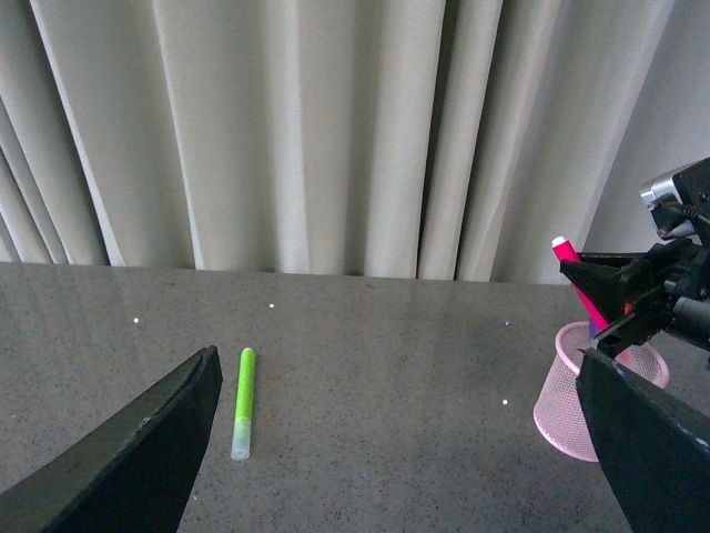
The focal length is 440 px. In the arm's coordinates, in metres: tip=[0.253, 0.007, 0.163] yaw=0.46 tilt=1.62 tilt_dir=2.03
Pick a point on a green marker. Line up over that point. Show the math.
Green marker: pixel (245, 389)
Going straight down, the gripper lands: below the picture
Offset right in the picture ≈ -0.112 m
Offset up in the picture ≈ 0.264 m
Picture right, in the arm's axes = (cos(yaw), sin(yaw)) = (cos(0.46), sin(0.46)) = (0.896, 0.444)
Picture up, in the arm's axes = (-sin(yaw), cos(yaw)) = (-0.444, 0.896)
Move = offset right × picture right + offset up × picture up = -0.112 × (0.896, 0.444) + 0.264 × (-0.444, 0.896) = (-0.218, 0.187) m
New position = tip + move = (0.253, 0.007) + (-0.218, 0.187) = (0.035, 0.194) m
Length of the move = √((-0.218)² + 0.187²) = 0.287 m
Lined up already (within 0.02 m)? 0.287 ≥ 0.02, so no
